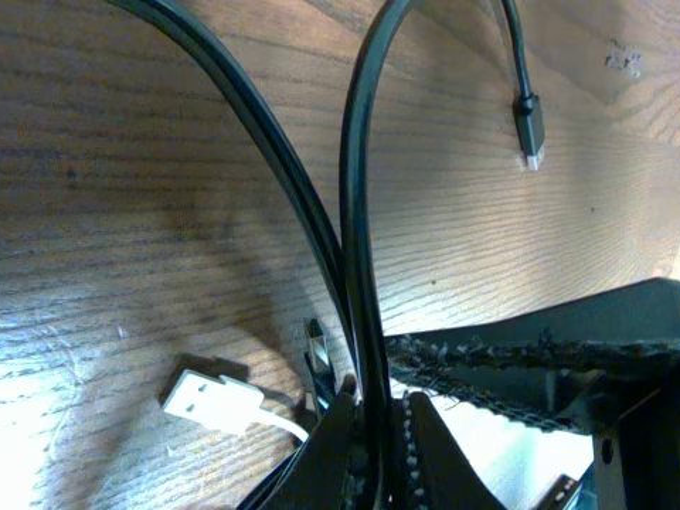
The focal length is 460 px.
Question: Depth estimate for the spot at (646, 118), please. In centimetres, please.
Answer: Roughly 38.7 cm from the viewpoint.

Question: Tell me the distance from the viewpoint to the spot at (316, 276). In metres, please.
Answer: Maybe 0.155 m.

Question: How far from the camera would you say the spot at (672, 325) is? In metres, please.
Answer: It's about 0.097 m away.

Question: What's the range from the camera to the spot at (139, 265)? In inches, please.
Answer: 4.5 in or so.

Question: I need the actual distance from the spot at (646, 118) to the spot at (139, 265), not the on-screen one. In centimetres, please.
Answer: That's roughly 44.1 cm.

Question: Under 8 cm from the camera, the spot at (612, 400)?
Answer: no

